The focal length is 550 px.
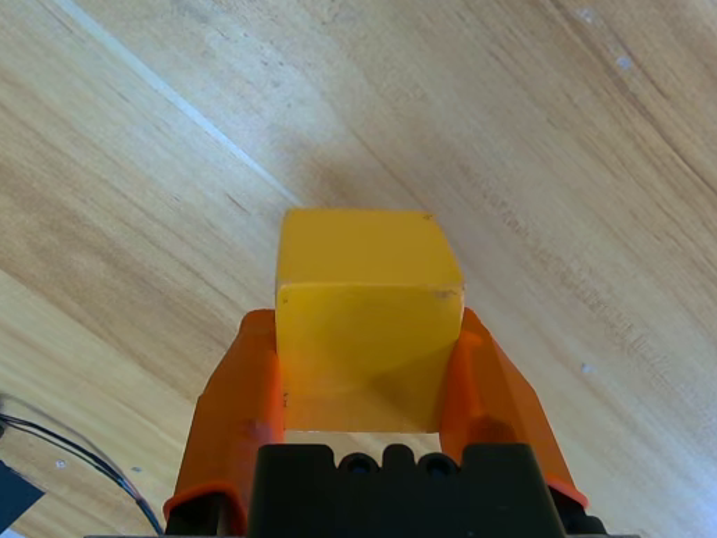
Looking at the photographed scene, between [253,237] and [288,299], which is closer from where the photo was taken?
[288,299]

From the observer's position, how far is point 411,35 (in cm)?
16.6

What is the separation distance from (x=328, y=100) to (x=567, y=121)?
0.08 m

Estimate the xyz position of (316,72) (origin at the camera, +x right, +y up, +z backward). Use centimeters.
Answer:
(-1.3, 6.0, -16.9)

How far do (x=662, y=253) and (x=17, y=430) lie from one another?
26.0 centimetres

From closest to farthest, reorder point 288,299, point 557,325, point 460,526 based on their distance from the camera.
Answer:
point 460,526, point 288,299, point 557,325

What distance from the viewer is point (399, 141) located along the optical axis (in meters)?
0.18

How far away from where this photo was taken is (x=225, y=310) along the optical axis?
19.9cm

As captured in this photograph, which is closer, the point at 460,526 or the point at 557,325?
the point at 460,526

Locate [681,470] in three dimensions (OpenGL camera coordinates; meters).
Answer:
(0.141, -0.088, -0.237)

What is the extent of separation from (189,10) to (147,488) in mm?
191

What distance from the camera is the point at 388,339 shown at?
0.397 feet

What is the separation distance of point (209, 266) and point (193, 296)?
0.01m

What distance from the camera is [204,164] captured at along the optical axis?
0.18 meters

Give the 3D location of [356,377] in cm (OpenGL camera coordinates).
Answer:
(-0.1, -2.5, -12.6)

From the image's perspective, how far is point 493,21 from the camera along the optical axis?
16.6cm

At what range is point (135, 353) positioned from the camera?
20.4 centimetres

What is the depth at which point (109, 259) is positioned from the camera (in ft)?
0.62

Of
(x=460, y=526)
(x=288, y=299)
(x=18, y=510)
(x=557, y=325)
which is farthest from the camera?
(x=18, y=510)

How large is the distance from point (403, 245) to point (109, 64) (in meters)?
0.11

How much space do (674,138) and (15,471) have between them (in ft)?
0.94

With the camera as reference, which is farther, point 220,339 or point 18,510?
point 18,510

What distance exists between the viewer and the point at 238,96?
17.1 centimetres
